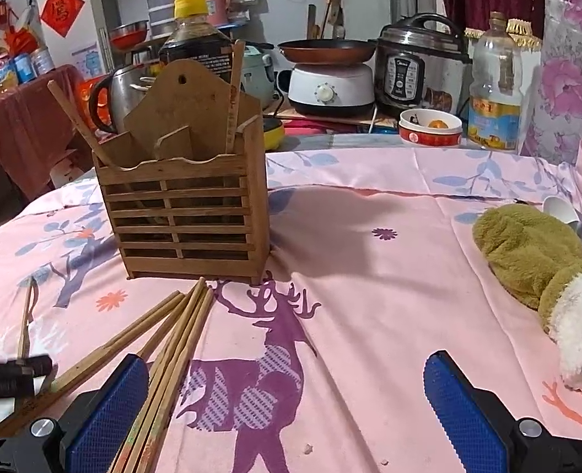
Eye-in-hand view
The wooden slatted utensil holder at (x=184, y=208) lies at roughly 27.6 centimeters from the camera.
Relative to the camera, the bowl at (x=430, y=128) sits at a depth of 52.7 centimeters.
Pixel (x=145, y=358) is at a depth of 22.7 centimeters.
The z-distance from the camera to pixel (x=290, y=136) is 72.8 centimeters.
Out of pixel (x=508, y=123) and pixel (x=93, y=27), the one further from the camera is pixel (x=93, y=27).
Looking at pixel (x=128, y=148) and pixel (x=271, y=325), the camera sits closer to pixel (x=271, y=325).
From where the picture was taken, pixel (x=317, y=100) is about 78.3 centimeters away.
